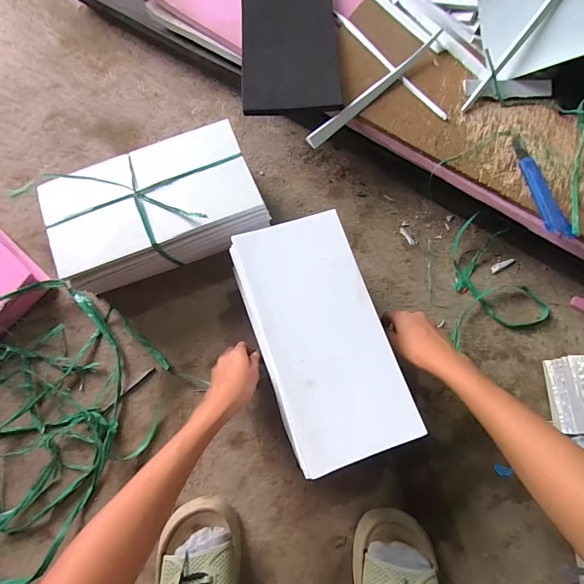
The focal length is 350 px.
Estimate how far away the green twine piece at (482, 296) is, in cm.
54.5
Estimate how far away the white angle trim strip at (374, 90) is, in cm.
53.4
